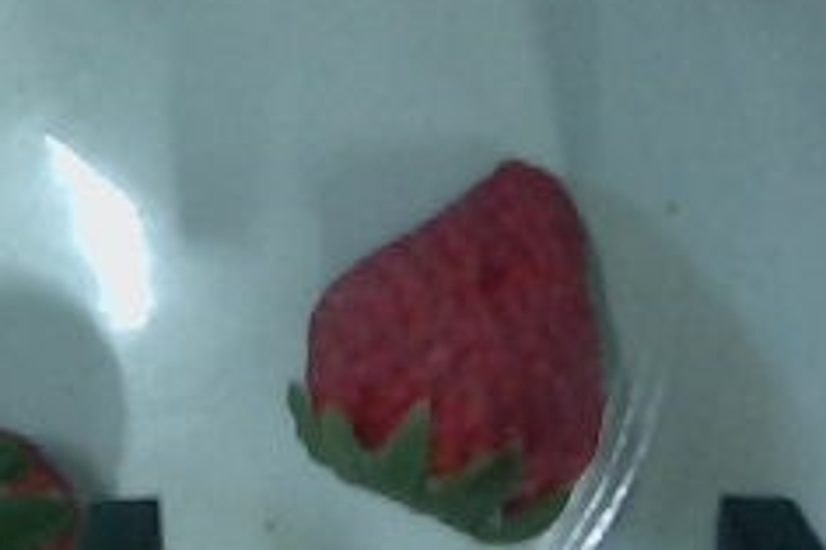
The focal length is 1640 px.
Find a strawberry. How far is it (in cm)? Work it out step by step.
Pixel: (449, 394)
Edges: (401, 500), (546, 173)
Size in the image = √((546 − 401)² + (500 − 173)²) = 358 px
Real size ≈ 3.4 cm
Depth = focal length × real size ÷ size in the image = 1640 × 3.4 ÷ 358 = 15.6 cm
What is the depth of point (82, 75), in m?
0.159
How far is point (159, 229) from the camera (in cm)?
16.8
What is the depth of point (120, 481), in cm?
18.4
